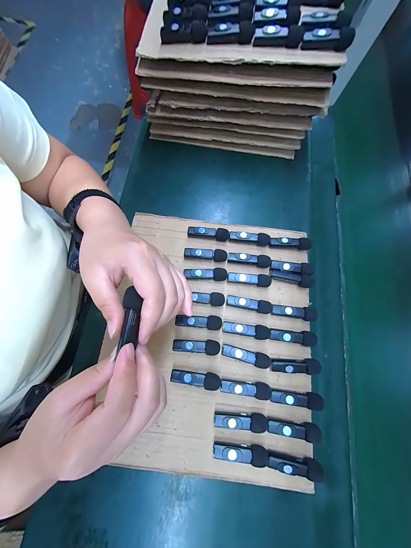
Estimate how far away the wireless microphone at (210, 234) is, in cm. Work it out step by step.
Opposite edges: (187, 230), (229, 236)
True size across the line of sight ~ 6.9 cm
Size in the image = sqrt((229 - 187)**2 + (236 - 230)**2) = 42 px
Focal length ~ 190 px
Distance from the camera = focal length * true size / size in the image = 190 * 6.9 / 42 = 31.2 cm
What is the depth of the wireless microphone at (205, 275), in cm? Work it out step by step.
Opposite edges: (183, 274), (227, 274)
True size across the line of sight ~ 6.7 cm
Size in the image = 227 - 183 = 44 px
Distance from the camera = focal length * true size / size in the image = 190 * 6.7 / 44 = 28.9 cm
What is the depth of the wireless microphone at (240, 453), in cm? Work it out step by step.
Opposite edges: (213, 447), (268, 458)
True size across the line of sight ~ 6.9 cm
Size in the image = sqrt((268 - 213)**2 + (458 - 447)**2) = 56 px
Distance from the camera = focal length * true size / size in the image = 190 * 6.9 / 56 = 23.4 cm
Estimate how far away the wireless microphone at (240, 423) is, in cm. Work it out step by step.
Opposite edges: (214, 422), (267, 423)
True size across the line of sight ~ 6.8 cm
Size in the image = sqrt((267 - 214)**2 + (423 - 422)**2) = 53 px
Distance from the camera = focal length * true size / size in the image = 190 * 6.8 / 53 = 24.4 cm
